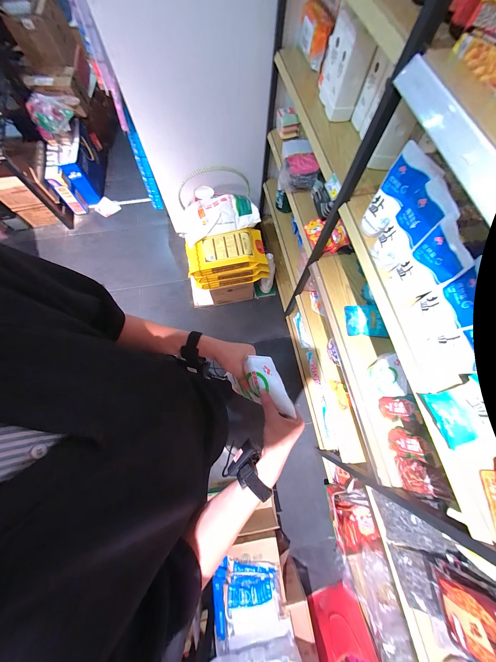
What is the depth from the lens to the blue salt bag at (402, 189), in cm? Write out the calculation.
Edge pixels: (360, 227), (434, 162)
Physical span parallel to the image plane ≈ 24.7 cm
Apparent span = √((434 − 360)² + (227 − 162)²) = 98 px
Focal length ≈ 220 px
Depth = focal length × physical span / apparent span = 220 × 24.7 / 98 = 55.4 cm
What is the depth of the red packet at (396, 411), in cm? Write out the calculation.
Edge pixels: (379, 408), (419, 411)
Physical span parallel to the image plane ≈ 12.7 cm
Apparent span = √((419 − 379)² + (411 − 408)²) = 40 px
Depth = focal length × physical span / apparent span = 220 × 12.7 / 40 = 69.8 cm
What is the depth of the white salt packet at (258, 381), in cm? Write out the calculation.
Edge pixels: (255, 355), (284, 416)
Physical span parallel to the image plane ≈ 14.8 cm
Apparent span = √((284 − 255)² + (416 − 355)²) = 68 px
Depth = focal length × physical span / apparent span = 220 × 14.8 / 68 = 47.9 cm
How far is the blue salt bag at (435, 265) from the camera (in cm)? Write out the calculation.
Edge pixels: (390, 290), (456, 224)
Physical span parallel to the image plane ≈ 21.2 cm
Apparent span = √((456 − 390)² + (290 − 224)²) = 93 px
Depth = focal length × physical span / apparent span = 220 × 21.2 / 93 = 50.2 cm
